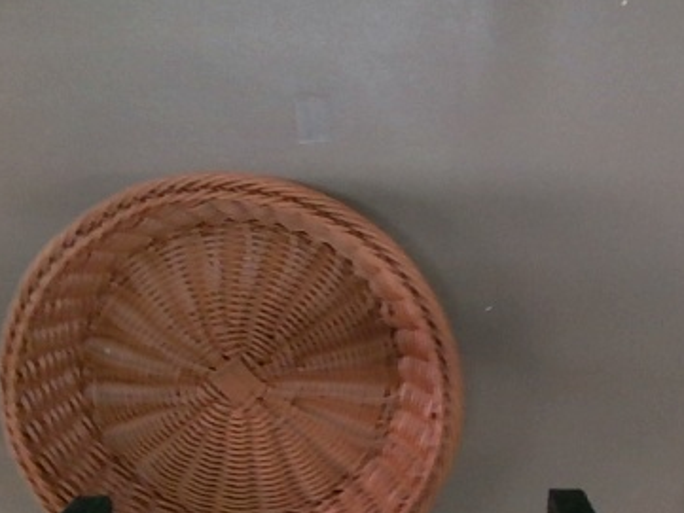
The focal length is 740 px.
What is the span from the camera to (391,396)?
514 mm

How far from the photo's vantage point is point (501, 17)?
0.47m

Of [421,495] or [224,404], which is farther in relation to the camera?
[224,404]

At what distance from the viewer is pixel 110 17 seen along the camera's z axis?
48.7 cm

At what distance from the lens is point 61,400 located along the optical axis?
51.3 cm

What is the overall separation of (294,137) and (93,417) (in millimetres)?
243

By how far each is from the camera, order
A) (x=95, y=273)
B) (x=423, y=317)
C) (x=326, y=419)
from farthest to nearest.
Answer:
(x=326, y=419), (x=95, y=273), (x=423, y=317)

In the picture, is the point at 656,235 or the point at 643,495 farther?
the point at 643,495

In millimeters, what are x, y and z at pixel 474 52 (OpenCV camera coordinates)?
(88, -136, 479)

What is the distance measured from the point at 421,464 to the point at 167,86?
11.91 inches

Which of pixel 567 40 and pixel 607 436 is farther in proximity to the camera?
pixel 607 436

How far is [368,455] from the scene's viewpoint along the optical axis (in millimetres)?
524

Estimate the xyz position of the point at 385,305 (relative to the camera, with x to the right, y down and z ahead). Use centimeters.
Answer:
(3.0, 3.3, 49.3)

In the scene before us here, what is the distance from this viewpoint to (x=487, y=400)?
52.9cm

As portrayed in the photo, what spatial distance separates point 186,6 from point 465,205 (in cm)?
22.7

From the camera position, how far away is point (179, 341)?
518 millimetres

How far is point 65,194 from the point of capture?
513 millimetres

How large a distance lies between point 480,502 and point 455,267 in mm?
181

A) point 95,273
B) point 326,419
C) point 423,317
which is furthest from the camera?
point 326,419

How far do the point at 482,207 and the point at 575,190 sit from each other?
6.5cm

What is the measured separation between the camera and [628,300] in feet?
1.67

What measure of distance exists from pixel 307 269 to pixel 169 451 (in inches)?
6.57

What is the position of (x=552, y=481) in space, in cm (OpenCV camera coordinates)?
(15.6, 16.7, 54.1)
